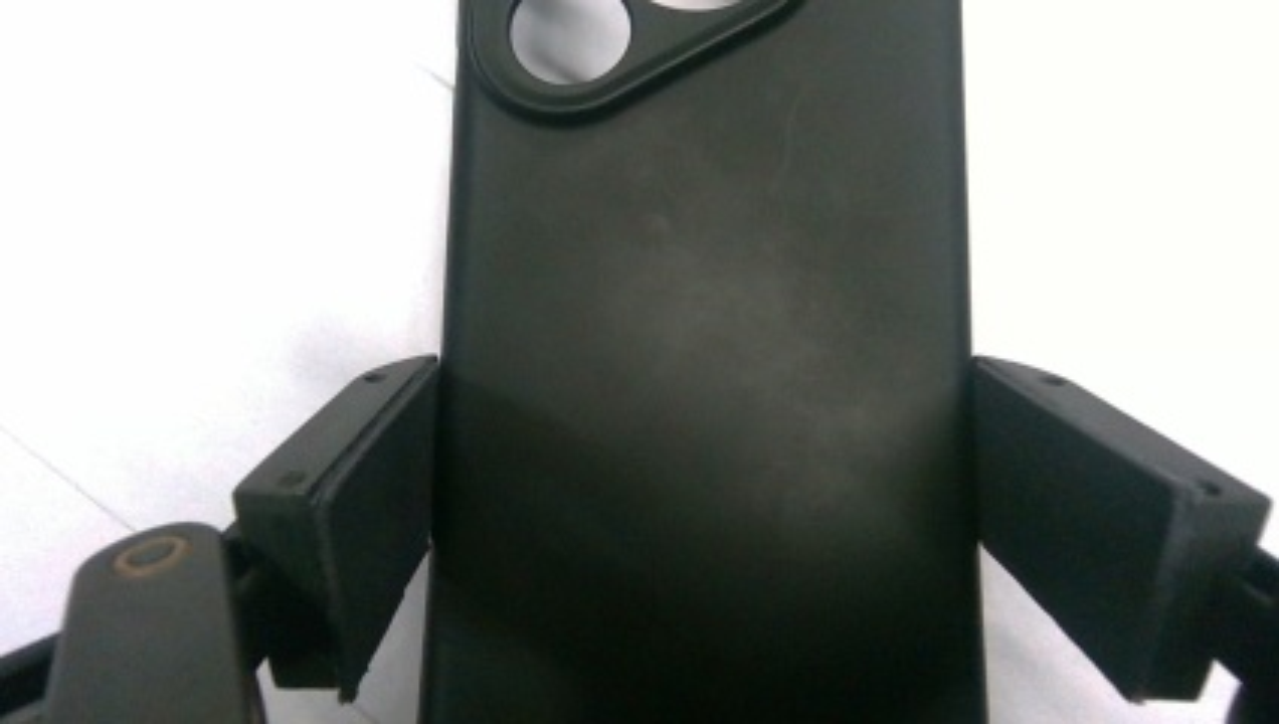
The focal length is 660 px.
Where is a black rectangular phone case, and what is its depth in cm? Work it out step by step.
Position in the image: (704, 565)
Edges: (444, 362), (966, 362)
Apparent size = 966 - 444 = 522 px
Real size ≈ 6.8 cm
Distance = focal length * real size / apparent size = 660 * 6.8 / 522 = 8.6 cm
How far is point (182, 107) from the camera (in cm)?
11.3
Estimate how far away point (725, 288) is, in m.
0.085
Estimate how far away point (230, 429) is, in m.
0.107
